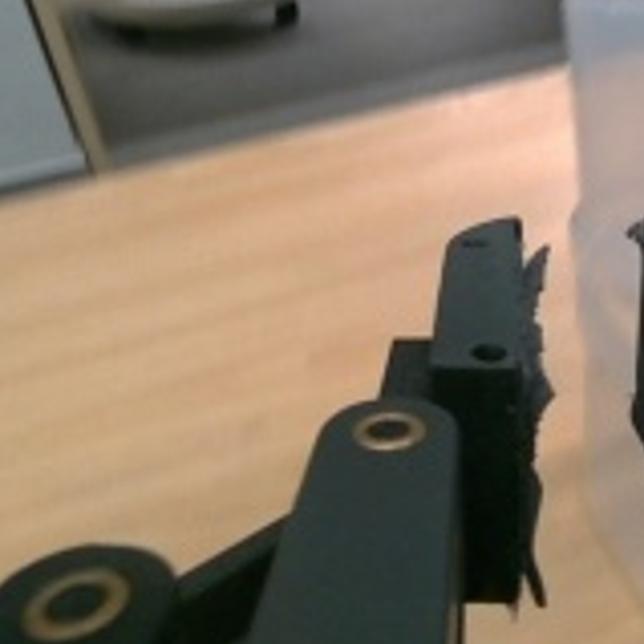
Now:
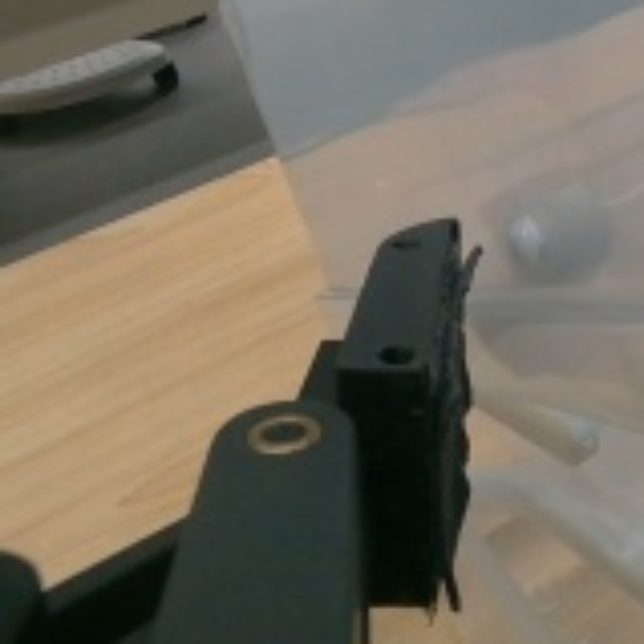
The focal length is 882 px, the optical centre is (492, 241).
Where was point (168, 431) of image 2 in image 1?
[347, 312]
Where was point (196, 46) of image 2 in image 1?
out of view
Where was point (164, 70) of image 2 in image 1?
[287, 6]
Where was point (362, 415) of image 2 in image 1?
on the gripper
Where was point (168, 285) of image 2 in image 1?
[346, 195]
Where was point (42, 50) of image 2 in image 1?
out of view
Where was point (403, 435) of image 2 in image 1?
on the gripper
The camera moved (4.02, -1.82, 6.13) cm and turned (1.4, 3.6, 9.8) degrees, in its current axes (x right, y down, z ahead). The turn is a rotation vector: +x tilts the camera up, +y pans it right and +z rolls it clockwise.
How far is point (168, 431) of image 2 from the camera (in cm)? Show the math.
Match in image 1: (347, 312)
Lens distortion: small
Without the rotation = (347, 312) rotated by (-1.4, -3.6, -9.8) degrees = (306, 363)
Shift in x = 306 - 168 = 138 px
Pixels from centre = 306 - 492 = -186 px
Depth = (focal length * move right - pixels from centre * move ahead) / shift = (882 * 4.02 - (-186) * 6.13) / 138 = (3545.64 - (-1140.18)) / 138 = 4685.82 / 138 = 34.0 cm
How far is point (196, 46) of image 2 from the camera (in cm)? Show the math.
Match in image 1: out of view, so can't triangulate
Estimated depth: about 201.9 cm
